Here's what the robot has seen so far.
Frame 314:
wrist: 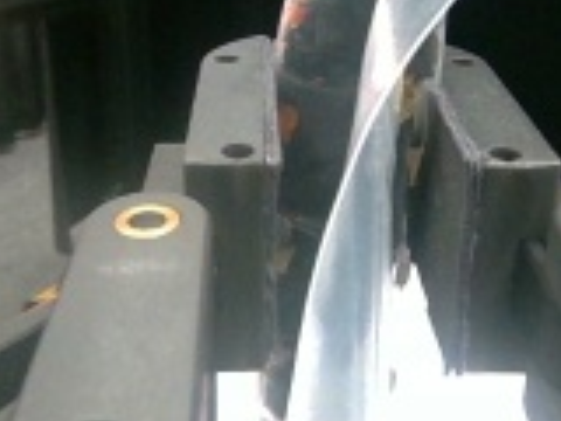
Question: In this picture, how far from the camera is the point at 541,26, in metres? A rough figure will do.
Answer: Roughly 1.1 meters.

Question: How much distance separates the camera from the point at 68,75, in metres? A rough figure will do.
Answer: I'd say 1.5 meters.

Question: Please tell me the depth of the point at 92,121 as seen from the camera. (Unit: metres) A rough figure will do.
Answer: Approximately 1.6 meters.

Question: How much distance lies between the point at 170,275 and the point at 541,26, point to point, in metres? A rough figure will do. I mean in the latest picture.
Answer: ~1.1 meters

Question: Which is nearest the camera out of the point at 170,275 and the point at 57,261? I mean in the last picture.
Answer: The point at 170,275 is closer to the camera.

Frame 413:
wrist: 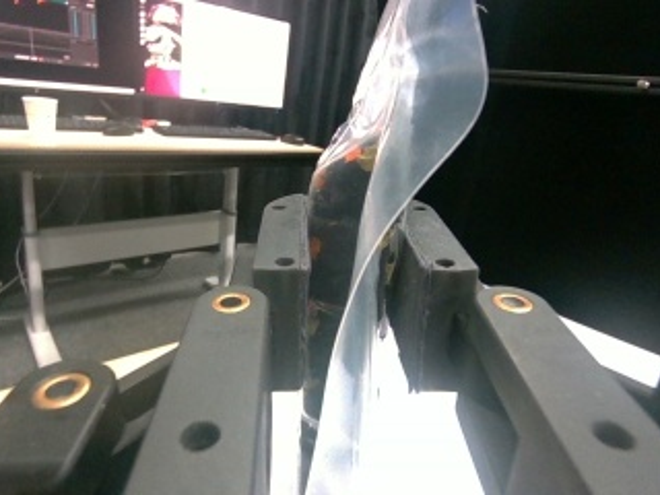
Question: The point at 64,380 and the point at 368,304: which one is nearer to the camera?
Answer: The point at 64,380 is nearer.

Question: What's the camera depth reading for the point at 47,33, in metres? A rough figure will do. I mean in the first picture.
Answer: Roughly 1.4 meters.

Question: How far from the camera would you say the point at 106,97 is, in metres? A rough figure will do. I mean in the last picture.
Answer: Approximately 1.5 meters.

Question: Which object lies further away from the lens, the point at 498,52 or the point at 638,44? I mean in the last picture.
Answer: The point at 498,52 is further.

